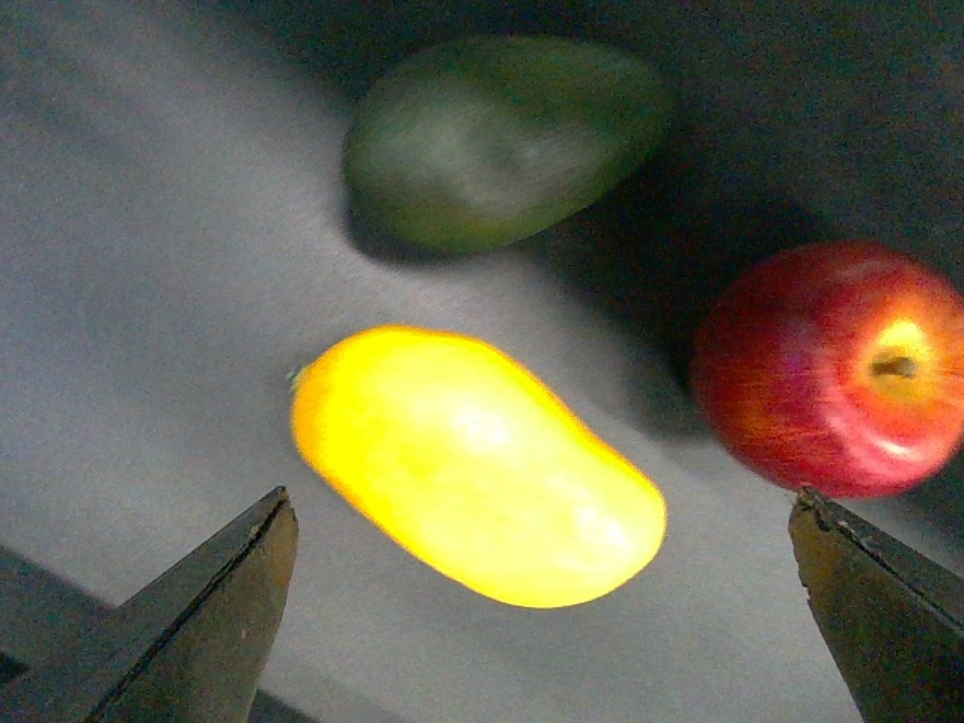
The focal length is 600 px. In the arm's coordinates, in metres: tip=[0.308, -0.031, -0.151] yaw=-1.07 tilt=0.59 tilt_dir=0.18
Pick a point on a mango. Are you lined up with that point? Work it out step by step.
Mango: pixel (475, 460)
Spot straight below the gripper: (464, 459)
Error right in the picture ≈ 0.004 m
Error up in the picture ≈ 0.000 m
Picture right, in the arm's axes = (cos(yaw), sin(yaw)) = (cos(-1.07), sin(-1.07)) = (0.480, -0.877)
Picture up, in the arm's axes = (-sin(yaw), cos(yaw)) = (0.877, 0.480)
Move = error right · picture right + error up · picture up = 0.004 · (0.480, -0.877) + 0.000 · (0.877, 0.480) = (0.002, -0.004) m
New position = tip + move = (0.308, -0.031) + (0.002, -0.004) = (0.310, -0.035) m
Length of the move = √(0.002² + (-0.004)²) = 0.004 m
Lined up (within 0.02 m)? 0.004 < 0.02, so yes
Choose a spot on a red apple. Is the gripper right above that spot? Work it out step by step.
Red apple: pixel (836, 369)
Spot straight below the gripper: (464, 459)
Error right in the picture ≈ 0.095 m
Error up in the picture ≈ 0.026 m
Picture right, in the arm's axes = (cos(yaw), sin(yaw)) = (cos(-1.07), sin(-1.07)) = (0.480, -0.877)
Picture up, in the arm's axes = (-sin(yaw), cos(yaw)) = (0.877, 0.480)
Move = error right · picture right + error up · picture up = 0.095 · (0.480, -0.877) + 0.026 · (0.877, 0.480) = (0.068, -0.071) m
New position = tip + move = (0.308, -0.031) + (0.068, -0.071) = (0.376, -0.102) m
Length of the move = √(0.068² + (-0.071)²) = 0.098 m
Lined up (within 0.02 m)? 0.098 ≥ 0.02, so no
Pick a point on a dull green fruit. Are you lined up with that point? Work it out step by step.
Dull green fruit: pixel (505, 136)
Spot straight below the gripper: (464, 459)
Error right in the picture ≈ 0.007 m
Error up in the picture ≈ 0.082 m
Picture right, in the arm's axes = (cos(yaw), sin(yaw)) = (cos(-1.07), sin(-1.07)) = (0.480, -0.877)
Picture up, in the arm's axes = (-sin(yaw), cos(yaw)) = (0.877, 0.480)
Move = error right · picture right + error up · picture up = 0.007 · (0.480, -0.877) + 0.082 · (0.877, 0.480) = (0.075, 0.033) m
New position = tip + move = (0.308, -0.031) + (0.075, 0.033) = (0.383, 0.002) m
Length of the move = √(0.075² + 0.033²) = 0.082 m
Lined up (within 0.02 m)? 0.082 ≥ 0.02, so no
